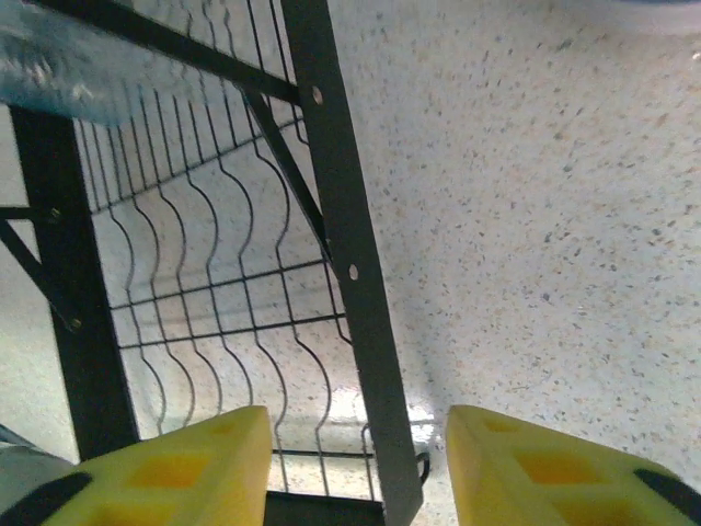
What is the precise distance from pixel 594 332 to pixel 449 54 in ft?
0.560

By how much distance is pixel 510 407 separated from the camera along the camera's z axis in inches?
9.73

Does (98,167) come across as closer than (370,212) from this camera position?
No

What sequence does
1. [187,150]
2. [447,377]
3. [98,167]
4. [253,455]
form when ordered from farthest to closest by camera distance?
[98,167], [187,150], [447,377], [253,455]

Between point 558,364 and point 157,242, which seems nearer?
point 558,364

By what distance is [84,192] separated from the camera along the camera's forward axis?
387 mm

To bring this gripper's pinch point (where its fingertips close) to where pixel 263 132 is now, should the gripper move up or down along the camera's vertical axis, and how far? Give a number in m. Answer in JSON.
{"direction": "up", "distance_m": 0.098}

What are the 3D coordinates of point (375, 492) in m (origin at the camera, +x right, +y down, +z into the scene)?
(0.016, 0.159, 0.300)

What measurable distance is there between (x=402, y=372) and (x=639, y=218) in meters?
0.159

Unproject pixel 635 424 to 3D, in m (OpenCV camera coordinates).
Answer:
(0.145, 0.080, 0.217)

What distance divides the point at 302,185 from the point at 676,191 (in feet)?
0.578

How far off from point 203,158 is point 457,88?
8.24 inches

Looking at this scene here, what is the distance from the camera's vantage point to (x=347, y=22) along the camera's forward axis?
0.269 meters

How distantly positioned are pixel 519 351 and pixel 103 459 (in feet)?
0.721

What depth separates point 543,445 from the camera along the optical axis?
0.071 m

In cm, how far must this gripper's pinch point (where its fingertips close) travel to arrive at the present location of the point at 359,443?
22.8

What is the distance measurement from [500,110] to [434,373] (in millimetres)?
158

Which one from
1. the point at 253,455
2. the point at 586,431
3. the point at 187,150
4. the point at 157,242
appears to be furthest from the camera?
the point at 157,242

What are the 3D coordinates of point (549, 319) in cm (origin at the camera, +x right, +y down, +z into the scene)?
(10.7, 2.8, 23.1)

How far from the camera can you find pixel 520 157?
0.750ft

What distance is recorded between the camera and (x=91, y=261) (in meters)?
0.381

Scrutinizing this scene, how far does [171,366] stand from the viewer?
0.399 metres

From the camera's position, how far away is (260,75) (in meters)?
0.182

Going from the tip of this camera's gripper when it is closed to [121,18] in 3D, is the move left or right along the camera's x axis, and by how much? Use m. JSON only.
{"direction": "left", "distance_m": 0.068}

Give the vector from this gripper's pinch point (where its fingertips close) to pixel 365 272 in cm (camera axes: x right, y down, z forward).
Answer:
(0.6, -3.2, 14.2)

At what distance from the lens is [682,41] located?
0.623ft

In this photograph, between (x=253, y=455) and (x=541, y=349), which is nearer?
(x=253, y=455)
